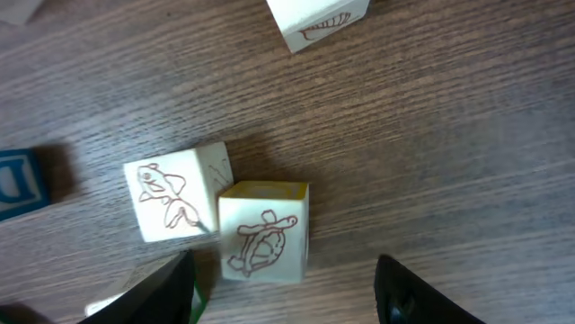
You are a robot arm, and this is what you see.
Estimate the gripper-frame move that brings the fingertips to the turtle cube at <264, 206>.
The fingertips need to go 0.007 m left, 0.016 m up and 0.012 m forward.
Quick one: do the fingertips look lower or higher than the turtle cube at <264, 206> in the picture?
The fingertips are lower in the picture.
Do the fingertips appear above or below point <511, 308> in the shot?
The fingertips appear above point <511, 308> in the shot.
